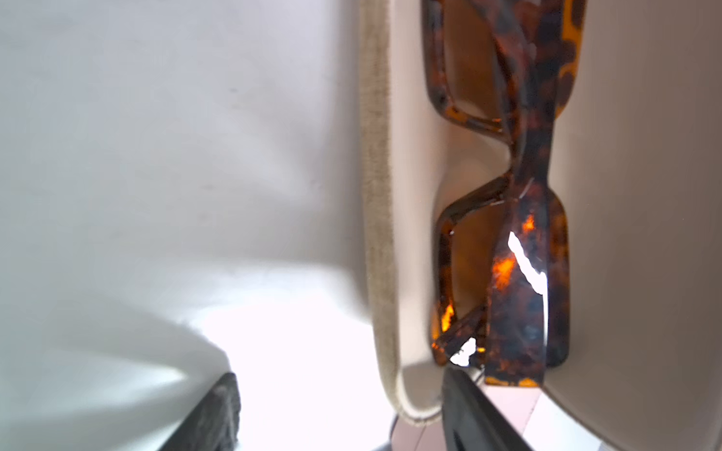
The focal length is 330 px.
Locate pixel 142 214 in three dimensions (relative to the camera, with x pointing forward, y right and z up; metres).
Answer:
(0.072, -0.050, 0.002)

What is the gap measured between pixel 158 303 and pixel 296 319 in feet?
0.136

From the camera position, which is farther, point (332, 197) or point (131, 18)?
point (332, 197)

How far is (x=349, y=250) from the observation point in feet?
0.370

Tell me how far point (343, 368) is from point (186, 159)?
0.303ft

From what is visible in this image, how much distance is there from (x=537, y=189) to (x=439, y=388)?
2.85 inches

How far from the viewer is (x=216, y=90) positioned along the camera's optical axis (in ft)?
0.234

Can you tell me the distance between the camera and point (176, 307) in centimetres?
8.3

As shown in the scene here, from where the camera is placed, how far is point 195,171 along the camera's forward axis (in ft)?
0.246

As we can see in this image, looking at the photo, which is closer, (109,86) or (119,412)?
(109,86)

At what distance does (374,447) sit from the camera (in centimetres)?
15.7

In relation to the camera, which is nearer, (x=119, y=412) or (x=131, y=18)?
(x=131, y=18)

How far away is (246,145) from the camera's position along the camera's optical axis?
0.262 ft

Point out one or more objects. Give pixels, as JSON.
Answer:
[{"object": "open beige glasses case", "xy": [642, 268]}]

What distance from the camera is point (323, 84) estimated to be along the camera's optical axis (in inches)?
3.39

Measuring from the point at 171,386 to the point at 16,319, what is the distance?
0.039m

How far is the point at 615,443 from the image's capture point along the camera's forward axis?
0.102 m

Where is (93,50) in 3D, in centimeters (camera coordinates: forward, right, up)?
(5.6, -5.0, 3.1)
